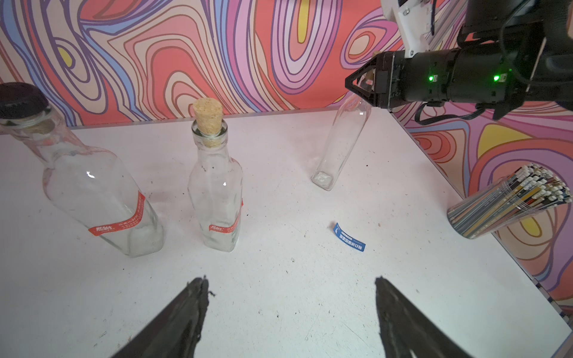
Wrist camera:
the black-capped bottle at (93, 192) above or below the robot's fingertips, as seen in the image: above
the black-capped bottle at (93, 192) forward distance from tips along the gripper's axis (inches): 4.2
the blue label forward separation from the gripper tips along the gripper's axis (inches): 10.3
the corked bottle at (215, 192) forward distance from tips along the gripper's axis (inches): 5.0
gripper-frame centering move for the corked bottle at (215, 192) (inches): left: 3.1, then down: 1.1
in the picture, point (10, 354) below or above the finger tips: below
